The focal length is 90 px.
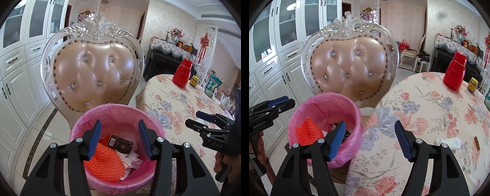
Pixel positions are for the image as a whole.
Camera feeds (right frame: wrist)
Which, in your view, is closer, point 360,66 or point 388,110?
point 388,110

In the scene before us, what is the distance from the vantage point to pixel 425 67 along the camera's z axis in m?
2.034

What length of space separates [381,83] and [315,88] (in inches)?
15.43

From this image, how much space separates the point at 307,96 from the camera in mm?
1191

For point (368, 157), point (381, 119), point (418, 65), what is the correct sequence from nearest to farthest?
point (368, 157), point (381, 119), point (418, 65)

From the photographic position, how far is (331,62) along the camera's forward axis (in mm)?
413

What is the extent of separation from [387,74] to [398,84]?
0.102 meters

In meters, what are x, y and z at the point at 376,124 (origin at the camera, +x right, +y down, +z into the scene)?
(0.019, 0.072, 0.263)

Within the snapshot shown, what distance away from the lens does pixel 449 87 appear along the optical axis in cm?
41.4

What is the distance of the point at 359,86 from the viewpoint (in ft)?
1.650

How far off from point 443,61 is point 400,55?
123.6 cm

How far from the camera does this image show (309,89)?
1.192 metres

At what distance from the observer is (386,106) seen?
1.038ft

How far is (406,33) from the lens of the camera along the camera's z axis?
9.105ft

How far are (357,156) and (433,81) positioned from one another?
21.43 inches

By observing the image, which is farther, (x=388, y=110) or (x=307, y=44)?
(x=307, y=44)

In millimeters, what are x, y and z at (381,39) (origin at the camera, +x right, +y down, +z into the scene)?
(58, -307, 405)
